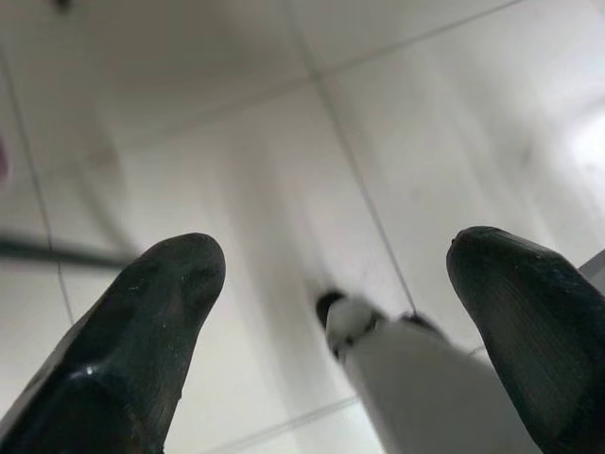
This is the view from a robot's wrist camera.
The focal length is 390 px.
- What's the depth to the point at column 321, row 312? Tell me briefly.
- Around 62.6 centimetres.
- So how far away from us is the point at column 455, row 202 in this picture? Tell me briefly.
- 66.8 centimetres.
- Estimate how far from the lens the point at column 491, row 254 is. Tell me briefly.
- Roughly 8.3 centimetres from the viewpoint.
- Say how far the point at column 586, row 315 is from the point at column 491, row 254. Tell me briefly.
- The distance is about 2.4 centimetres.
